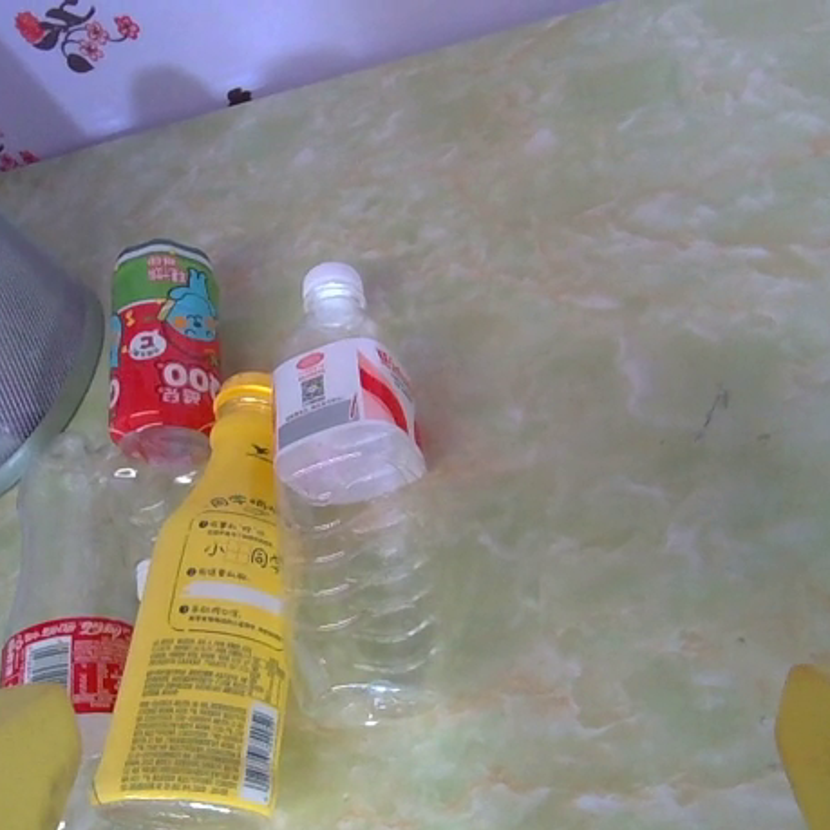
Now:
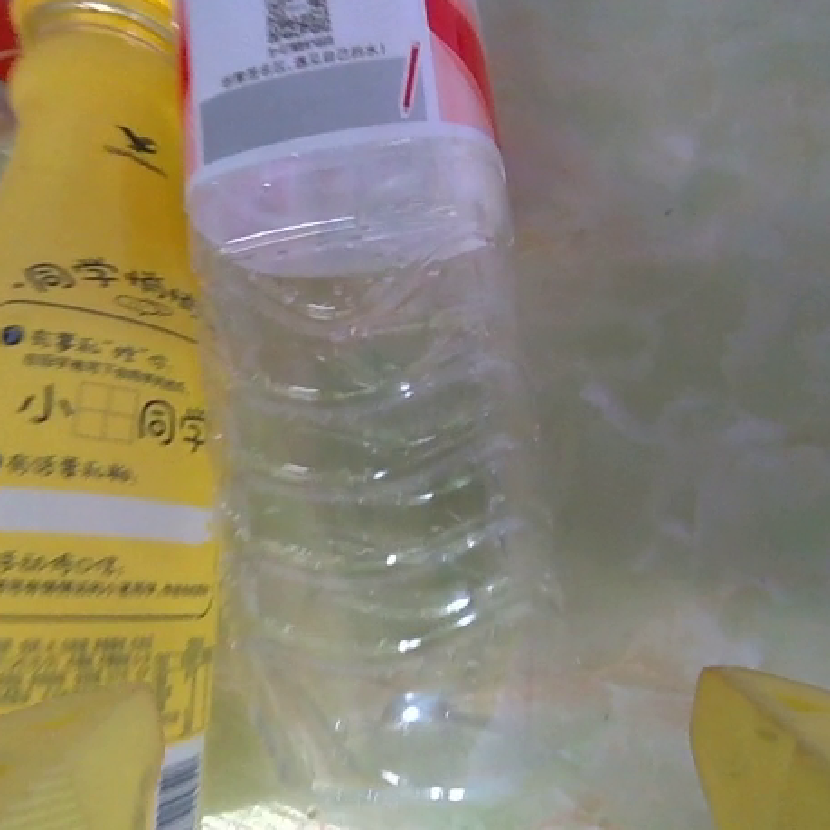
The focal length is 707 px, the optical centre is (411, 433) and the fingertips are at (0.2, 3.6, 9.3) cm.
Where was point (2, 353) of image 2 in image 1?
[199, 531]
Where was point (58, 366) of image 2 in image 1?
[220, 534]
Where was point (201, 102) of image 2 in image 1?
[279, 427]
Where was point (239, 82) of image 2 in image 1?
[291, 418]
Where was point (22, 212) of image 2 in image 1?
[211, 481]
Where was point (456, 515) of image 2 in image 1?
[399, 599]
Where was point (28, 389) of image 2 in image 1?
[207, 543]
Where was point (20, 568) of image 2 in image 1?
[200, 611]
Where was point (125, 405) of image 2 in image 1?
[246, 549]
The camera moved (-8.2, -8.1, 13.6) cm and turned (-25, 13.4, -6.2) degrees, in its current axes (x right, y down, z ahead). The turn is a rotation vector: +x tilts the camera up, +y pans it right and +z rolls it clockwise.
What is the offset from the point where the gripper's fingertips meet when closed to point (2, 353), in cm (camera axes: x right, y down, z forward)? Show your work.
In image 1: (199, 531)
Lens distortion: small
With the camera's turn undone = (199, 531) rotated by (25, -13.4, 6.2) degrees = (-9, 169)
Disparity in y = 169 − 353 = -184 px
Pixels from centre = 169 − 433 = -264 px
Depth = (focal length × move down − pixels from centre × move ahead) ÷ disparity = (707 × (-8.1) − (-264) × 13.6) ÷ (-184) = (-5726.7 − (-3590.4)) ÷ (-184) = -2136.3 ÷ (-184) = 11.6 cm
Right of the camera = (x − centre x) × depth ÷ focal length = (2 − 411) × 11.6 ÷ 707 = -6.7 cm
Down from the camera = (y − centre y) × depth ÷ focal length = (353 − 433) × 11.6 ÷ 707 = -1.3 cm
From the fingertips = (right, down, depth) − fingertips = (-6.7, -1.3, 11.6) − (0.2, 3.6, 9.3) = (-6.9, -4.9, 2.3) cm
Between the fingers? no
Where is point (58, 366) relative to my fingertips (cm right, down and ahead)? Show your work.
In image 1: (220, 534)
Lens distortion: small
With the camera's turn undone = (220, 534) rotated by (25, -13.4, 6.2) degrees = (18, 177)
Disparity in y = 177 − 366 = -189 px
Pixels from centre = 177 − 433 = -256 px
Depth = (focal length × move down − pixels from centre × move ahead) ÷ disparity = (707 × (-8.1) − (-256) × 13.6) ÷ (-189) = (-5726.7 − (-3481.6)) ÷ (-189) = -2245.1 ÷ (-189) = 11.9 cm
Right of the camera = (x − centre x) × depth ÷ focal length = (58 − 411) × 11.9 ÷ 707 = -5.9 cm
Down from the camera = (y − centre y) × depth ÷ focal length = (366 − 433) × 11.9 ÷ 707 = -1.1 cm
From the fingertips = (right, down, depth) − fingertips = (-5.9, -1.1, 11.9) − (0.2, 3.6, 9.3) = (-6.1, -4.7, 2.6) cm
Between the fingers? no
